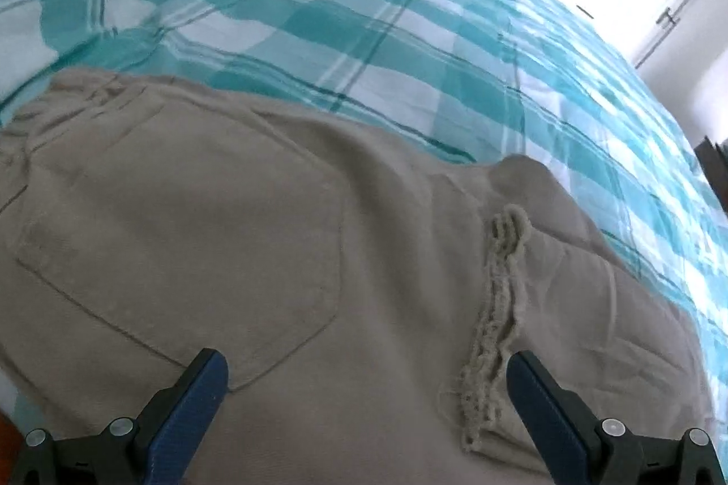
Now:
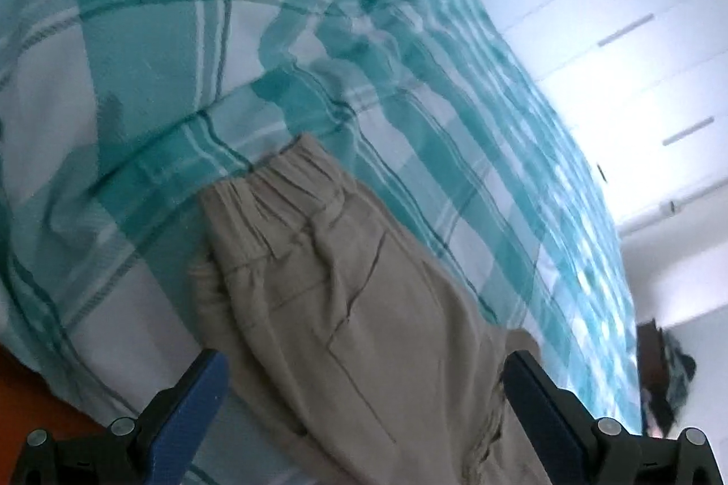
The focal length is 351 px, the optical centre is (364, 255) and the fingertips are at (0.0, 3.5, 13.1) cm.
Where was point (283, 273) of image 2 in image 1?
out of view
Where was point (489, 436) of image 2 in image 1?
[495, 331]
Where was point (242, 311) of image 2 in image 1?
out of view
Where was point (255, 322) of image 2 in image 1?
out of view
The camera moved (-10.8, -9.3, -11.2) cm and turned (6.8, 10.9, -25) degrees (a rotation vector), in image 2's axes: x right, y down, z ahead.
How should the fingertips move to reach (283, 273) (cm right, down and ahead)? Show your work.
In image 1: out of view, so can't triangulate
Depth by eye ≈ 18.4 cm
Right of the camera = (x − centre x) × depth / focal length = (283 − 364) × 18.4 / 351 = -4.2 cm
Down from the camera = (y − centre y) × depth / focal length = (273 − 255) × 18.4 / 351 = 0.9 cm
Offset = (right, down, depth) − fingertips = (-4.2, 0.9, 18.4) − (0.0, 3.5, 13.1) = (-4.2, -2.6, 5.3) cm
If I closed now, would that point be between the fingertips? no
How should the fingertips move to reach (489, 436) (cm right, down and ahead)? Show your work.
In image 1: (495, 331)
Lens distortion: too large to triangulate
Depth by eye ≈ 28.7 cm
Right of the camera ≈ 12.0 cm
Down from the camera ≈ 17.3 cm
Offset = (right, down, depth) − fingertips = (12.0, 17.3, 28.7) − (0.0, 3.5, 13.1) = (12.0, 13.8, 15.6) cm
If I closed now, would that point be between the fingertips? no
